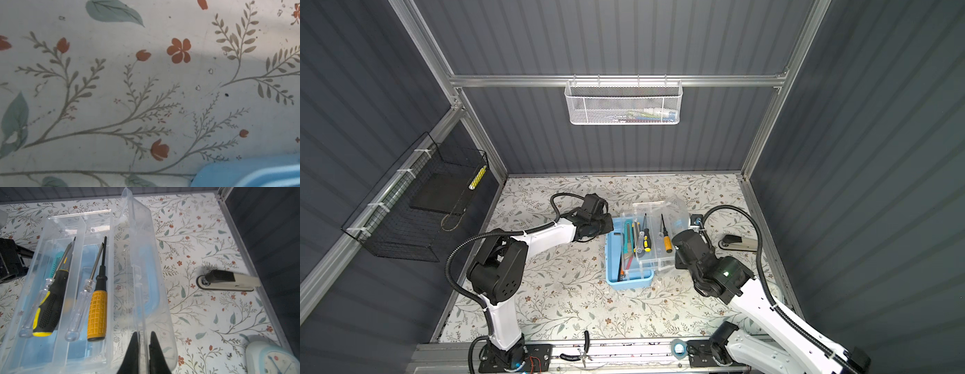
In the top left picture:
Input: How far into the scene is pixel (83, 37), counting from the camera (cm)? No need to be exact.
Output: 15 cm.
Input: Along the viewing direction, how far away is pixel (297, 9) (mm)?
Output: 165 mm.
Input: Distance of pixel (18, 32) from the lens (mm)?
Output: 145 mm.
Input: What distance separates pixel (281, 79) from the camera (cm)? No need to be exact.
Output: 16 cm.
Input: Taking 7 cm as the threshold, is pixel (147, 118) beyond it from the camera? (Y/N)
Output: Y.
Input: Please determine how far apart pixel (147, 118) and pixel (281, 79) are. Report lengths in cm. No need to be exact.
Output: 10 cm.
